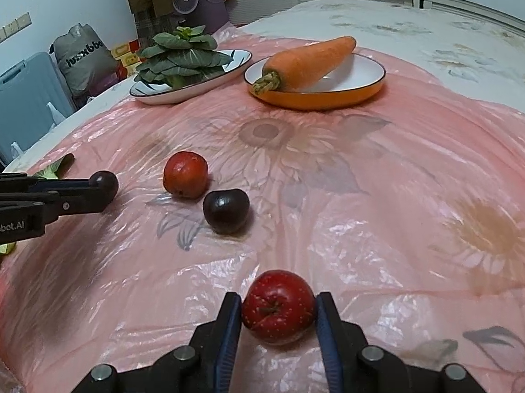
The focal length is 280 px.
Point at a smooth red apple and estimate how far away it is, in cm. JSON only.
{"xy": [279, 306], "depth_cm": 10.0}
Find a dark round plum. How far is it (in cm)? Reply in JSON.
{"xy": [225, 207], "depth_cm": 16.4}
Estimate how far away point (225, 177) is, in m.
0.20
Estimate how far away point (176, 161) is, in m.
0.19
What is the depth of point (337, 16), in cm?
59.6
